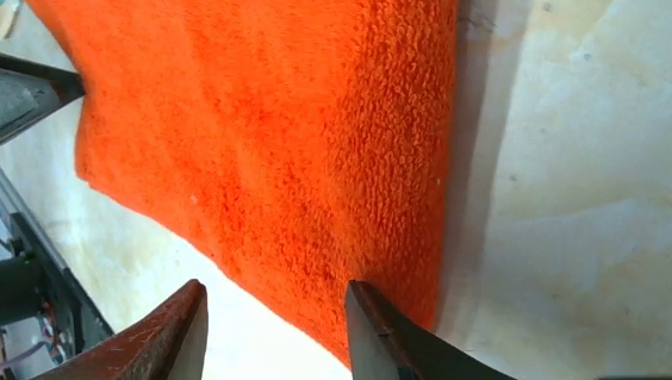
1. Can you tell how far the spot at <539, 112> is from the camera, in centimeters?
Roughly 12.0 cm.
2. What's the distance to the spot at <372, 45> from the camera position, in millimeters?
Depth: 139 mm.
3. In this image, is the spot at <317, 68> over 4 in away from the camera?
yes
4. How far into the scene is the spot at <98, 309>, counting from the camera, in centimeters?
Close to 39.6 cm.
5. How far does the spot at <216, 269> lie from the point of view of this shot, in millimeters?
About 240 mm.
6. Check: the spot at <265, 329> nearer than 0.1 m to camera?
no
